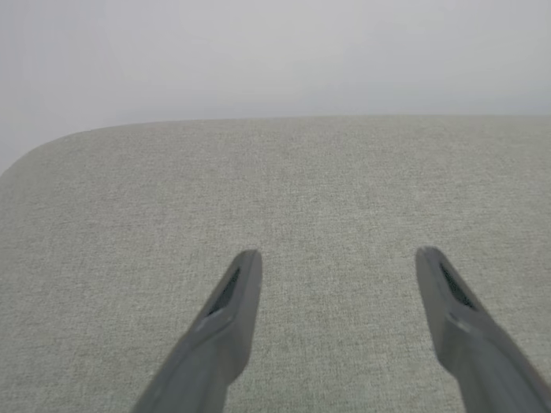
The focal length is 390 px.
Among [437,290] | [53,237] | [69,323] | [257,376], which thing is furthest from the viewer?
[53,237]

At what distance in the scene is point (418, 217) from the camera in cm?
26.9

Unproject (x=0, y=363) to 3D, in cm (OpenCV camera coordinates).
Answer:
(-15.5, 8.9, 24.3)

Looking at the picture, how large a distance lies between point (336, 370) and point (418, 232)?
109 millimetres

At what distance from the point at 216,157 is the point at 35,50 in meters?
0.297

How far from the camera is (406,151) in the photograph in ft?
1.064

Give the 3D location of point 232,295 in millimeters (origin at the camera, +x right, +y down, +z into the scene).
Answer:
(-9, 19, 86)

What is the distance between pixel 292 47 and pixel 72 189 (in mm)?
290

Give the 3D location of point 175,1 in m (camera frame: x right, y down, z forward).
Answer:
(-0.110, -0.228, 0.449)

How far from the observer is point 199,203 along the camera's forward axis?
0.317m

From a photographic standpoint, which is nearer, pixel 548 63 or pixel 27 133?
pixel 548 63

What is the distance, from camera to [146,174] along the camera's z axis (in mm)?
357

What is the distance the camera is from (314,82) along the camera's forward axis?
50.9 centimetres

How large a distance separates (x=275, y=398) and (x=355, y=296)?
0.235 feet

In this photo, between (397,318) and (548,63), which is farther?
(548,63)

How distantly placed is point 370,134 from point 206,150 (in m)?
0.152

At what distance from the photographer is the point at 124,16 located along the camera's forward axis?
1.519 ft

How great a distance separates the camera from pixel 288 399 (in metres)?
0.199

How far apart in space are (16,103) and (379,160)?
1.571 feet

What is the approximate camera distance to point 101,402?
0.216 meters

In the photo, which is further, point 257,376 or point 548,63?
point 548,63

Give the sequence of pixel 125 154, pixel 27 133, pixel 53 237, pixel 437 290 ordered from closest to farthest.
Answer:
pixel 437 290, pixel 53 237, pixel 125 154, pixel 27 133

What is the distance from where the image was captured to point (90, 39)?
0.481 meters
